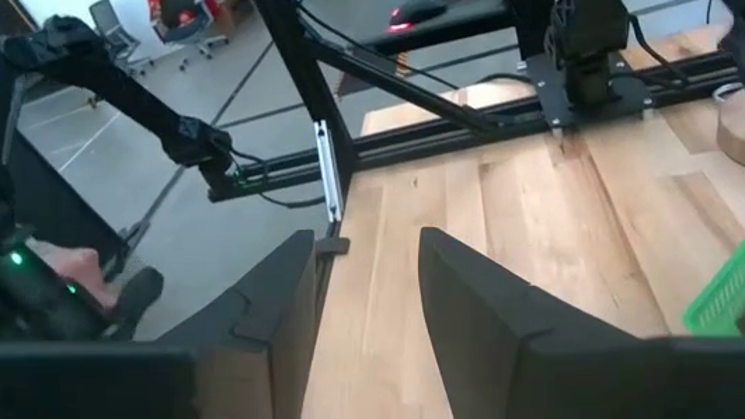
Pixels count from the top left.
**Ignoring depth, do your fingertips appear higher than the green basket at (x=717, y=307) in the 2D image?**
yes

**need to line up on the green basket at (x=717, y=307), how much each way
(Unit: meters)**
0.286 m right and 0.162 m down

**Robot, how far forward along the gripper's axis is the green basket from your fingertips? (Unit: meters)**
approximately 0.186 m

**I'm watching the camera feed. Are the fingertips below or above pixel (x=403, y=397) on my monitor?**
above

